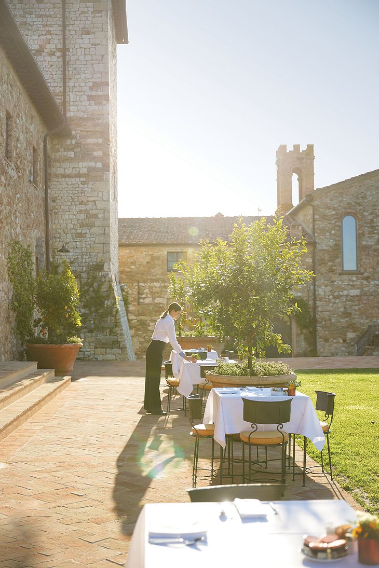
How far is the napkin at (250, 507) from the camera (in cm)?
235.4
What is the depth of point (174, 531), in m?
2.127
